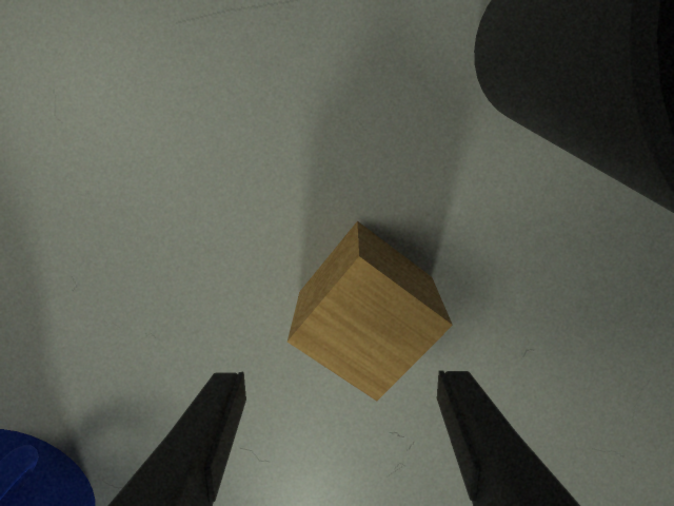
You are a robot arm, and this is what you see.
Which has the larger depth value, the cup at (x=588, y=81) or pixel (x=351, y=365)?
Pixel (x=351, y=365).
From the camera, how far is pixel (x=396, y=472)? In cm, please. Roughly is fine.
Around 21 centimetres.
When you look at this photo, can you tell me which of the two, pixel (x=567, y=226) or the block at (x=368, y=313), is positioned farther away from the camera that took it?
Pixel (x=567, y=226).
